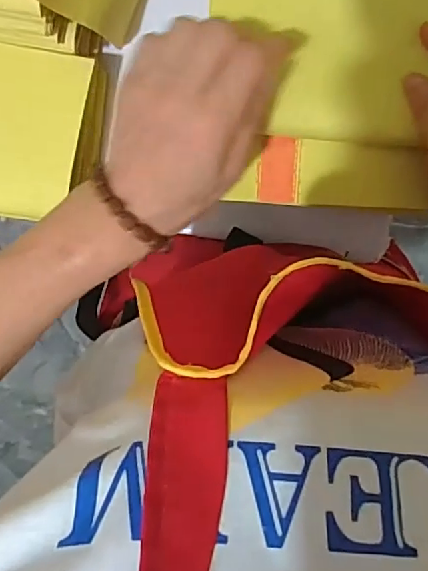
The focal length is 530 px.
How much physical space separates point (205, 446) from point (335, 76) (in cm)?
24.3

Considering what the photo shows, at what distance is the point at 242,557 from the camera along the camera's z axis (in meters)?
0.167

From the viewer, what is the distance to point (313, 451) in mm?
179

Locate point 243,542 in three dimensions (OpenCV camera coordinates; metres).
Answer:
(0.009, 0.075, 0.169)

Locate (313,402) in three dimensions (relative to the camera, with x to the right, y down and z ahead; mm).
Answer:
(35, 40, 194)

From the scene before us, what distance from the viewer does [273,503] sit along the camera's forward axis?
0.173m

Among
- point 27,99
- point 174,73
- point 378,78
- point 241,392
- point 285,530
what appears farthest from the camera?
point 27,99

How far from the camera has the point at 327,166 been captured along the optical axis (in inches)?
13.38

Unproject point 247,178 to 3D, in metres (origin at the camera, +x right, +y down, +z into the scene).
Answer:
(0.022, -0.072, 0.346)

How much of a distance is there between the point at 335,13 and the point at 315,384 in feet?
0.782

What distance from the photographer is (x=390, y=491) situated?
0.565 feet

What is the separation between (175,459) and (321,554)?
0.051 m

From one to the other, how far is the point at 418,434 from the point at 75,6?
282 millimetres

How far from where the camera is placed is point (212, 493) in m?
0.171

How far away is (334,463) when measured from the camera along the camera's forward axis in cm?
17.7

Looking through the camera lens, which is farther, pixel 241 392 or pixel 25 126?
pixel 25 126

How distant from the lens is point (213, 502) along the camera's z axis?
17.0 centimetres

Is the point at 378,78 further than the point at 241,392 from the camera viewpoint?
Yes

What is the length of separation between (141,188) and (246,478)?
0.474ft

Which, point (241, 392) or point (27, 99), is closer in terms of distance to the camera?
point (241, 392)

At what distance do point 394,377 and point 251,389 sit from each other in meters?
0.057

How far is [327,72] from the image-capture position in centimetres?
31.7

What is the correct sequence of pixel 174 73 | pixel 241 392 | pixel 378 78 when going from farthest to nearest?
pixel 378 78
pixel 174 73
pixel 241 392
